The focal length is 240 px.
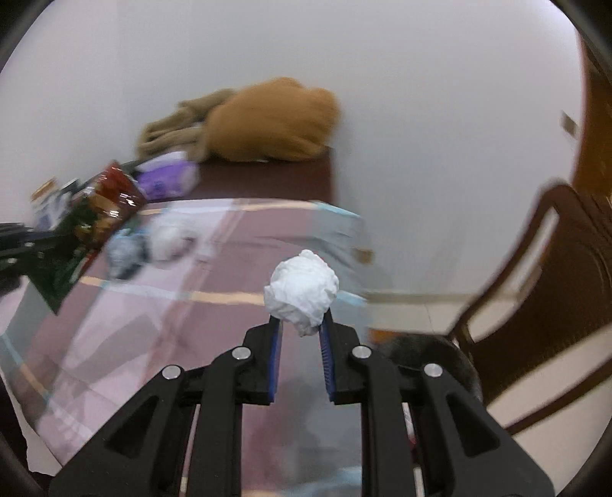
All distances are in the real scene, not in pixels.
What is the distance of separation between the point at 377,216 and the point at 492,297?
57.9 centimetres

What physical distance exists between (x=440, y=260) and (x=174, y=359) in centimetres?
120.2

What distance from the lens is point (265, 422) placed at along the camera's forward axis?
14.9 centimetres

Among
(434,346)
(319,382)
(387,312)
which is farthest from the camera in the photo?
(387,312)

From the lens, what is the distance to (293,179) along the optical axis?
526 millimetres

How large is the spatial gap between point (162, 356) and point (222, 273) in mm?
131

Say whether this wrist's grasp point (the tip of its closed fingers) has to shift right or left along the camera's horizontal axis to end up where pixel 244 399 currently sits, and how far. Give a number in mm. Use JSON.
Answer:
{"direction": "left", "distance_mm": 21}

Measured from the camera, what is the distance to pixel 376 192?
0.875 m

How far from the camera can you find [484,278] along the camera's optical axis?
109.1 centimetres

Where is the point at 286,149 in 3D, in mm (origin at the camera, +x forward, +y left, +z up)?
(602, 45, 270)

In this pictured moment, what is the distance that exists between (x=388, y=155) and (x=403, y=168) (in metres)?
0.081

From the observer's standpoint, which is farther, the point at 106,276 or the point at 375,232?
the point at 375,232

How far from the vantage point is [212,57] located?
580 mm

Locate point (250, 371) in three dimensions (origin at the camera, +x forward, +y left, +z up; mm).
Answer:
(74, 18, -43)

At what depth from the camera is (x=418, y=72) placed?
553 mm

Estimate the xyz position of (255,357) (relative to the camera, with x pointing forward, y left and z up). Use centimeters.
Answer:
(7.9, 1.8, -4.0)

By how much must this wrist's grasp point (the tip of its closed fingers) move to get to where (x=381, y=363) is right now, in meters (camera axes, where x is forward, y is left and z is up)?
(-0.059, -0.026, -0.003)

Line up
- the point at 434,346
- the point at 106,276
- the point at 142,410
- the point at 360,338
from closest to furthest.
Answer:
the point at 142,410
the point at 360,338
the point at 106,276
the point at 434,346

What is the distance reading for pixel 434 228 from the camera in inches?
37.15

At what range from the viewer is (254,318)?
9.15 inches

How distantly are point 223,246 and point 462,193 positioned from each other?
37.59 inches

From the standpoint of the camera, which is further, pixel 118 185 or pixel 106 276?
pixel 106 276

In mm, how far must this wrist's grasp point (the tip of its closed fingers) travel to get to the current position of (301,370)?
91

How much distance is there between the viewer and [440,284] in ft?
3.813

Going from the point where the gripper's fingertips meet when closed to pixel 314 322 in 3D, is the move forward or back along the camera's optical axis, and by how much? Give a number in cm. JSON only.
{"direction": "back", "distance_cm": 2.9}

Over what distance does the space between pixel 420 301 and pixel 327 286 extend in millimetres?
1366

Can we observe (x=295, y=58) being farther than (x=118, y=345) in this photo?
Yes
